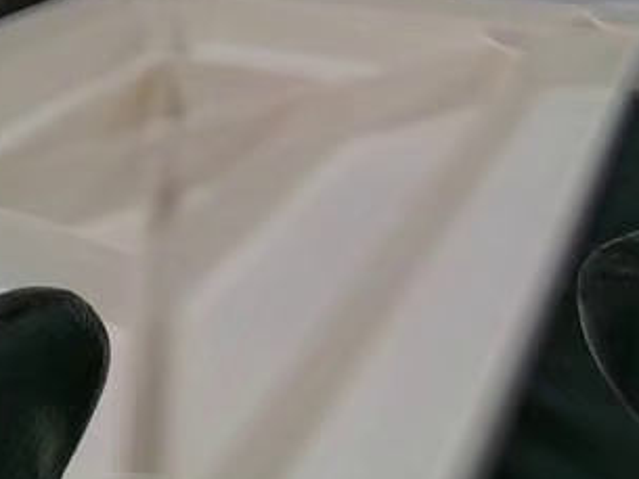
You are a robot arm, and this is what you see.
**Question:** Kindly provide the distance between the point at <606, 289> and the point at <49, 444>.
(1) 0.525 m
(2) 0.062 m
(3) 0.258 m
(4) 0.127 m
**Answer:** 2

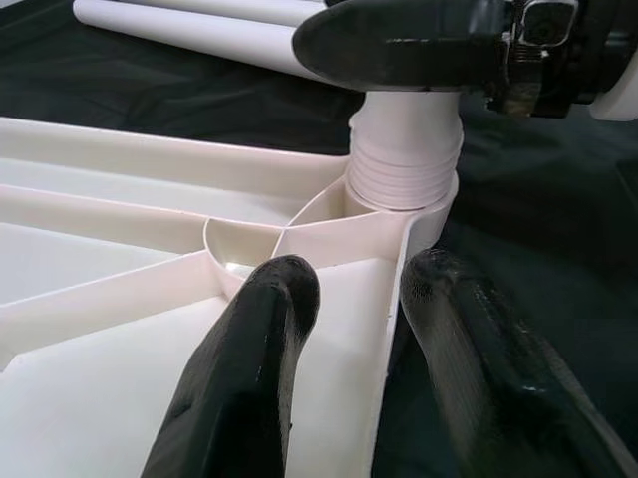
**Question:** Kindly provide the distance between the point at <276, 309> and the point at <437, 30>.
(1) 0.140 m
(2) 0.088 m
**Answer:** 2

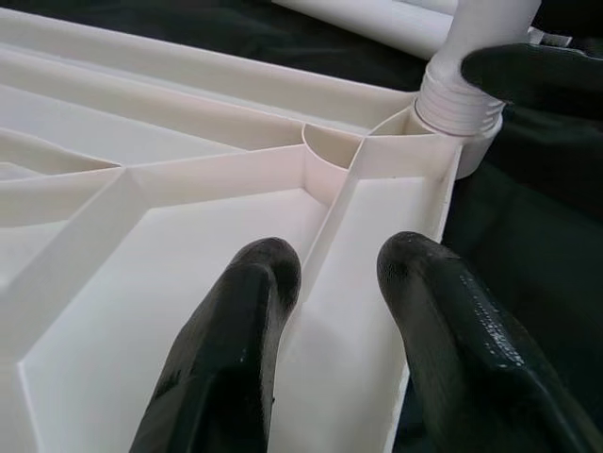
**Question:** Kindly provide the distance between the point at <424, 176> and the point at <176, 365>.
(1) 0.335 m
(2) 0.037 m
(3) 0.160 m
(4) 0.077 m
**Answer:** 3

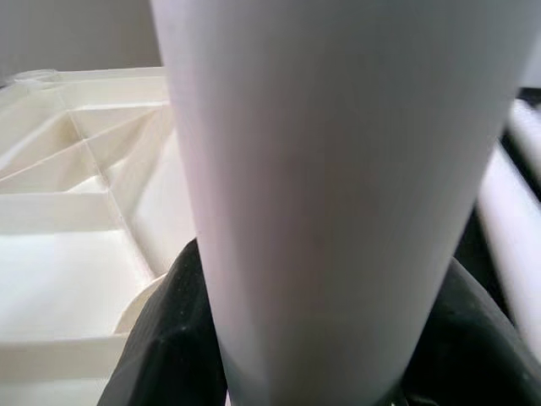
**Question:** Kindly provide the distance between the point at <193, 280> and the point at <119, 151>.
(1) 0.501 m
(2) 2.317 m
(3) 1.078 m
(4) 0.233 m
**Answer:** 4

